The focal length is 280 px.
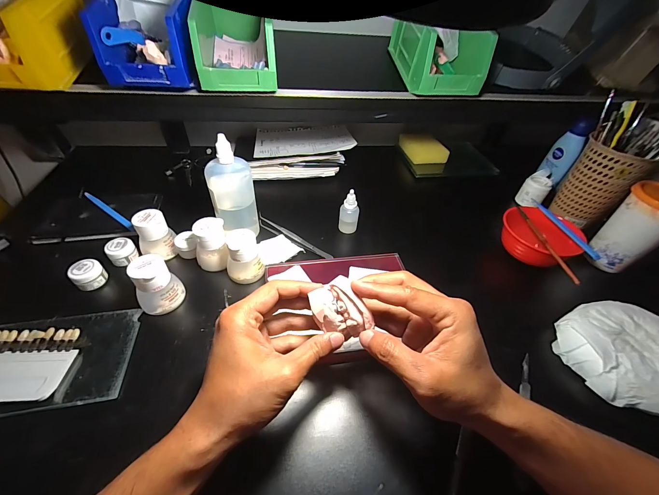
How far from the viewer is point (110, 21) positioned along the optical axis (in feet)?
1.124

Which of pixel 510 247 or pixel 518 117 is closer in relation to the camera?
pixel 510 247

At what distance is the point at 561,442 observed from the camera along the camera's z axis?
0.668ft

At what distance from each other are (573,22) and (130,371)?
966mm

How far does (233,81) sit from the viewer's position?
1.240 feet

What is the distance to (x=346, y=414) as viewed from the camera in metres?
0.284

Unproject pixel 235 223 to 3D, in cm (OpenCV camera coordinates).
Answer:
(-14.0, -3.6, 41.9)

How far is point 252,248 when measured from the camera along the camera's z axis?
371mm

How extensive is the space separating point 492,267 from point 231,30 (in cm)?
63.6

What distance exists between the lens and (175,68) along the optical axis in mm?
350

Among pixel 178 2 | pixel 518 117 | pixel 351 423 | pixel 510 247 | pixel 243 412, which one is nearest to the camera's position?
pixel 243 412

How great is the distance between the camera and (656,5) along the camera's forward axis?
44.7cm

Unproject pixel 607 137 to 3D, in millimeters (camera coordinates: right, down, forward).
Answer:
(433, -172, 440)

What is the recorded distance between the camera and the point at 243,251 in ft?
1.170

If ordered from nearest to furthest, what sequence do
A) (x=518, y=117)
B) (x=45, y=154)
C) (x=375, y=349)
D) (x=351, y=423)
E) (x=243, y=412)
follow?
1. (x=243, y=412)
2. (x=375, y=349)
3. (x=351, y=423)
4. (x=45, y=154)
5. (x=518, y=117)

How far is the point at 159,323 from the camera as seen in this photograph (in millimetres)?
338

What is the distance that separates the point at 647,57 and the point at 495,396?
0.664 metres

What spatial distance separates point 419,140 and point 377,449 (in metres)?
0.624

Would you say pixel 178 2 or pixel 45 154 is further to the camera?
pixel 45 154

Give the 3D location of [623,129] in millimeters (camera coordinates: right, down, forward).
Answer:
(467, -187, 448)

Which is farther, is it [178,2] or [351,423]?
[178,2]

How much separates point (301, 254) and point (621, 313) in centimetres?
40.8

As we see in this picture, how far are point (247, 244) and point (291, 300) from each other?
13.1 cm
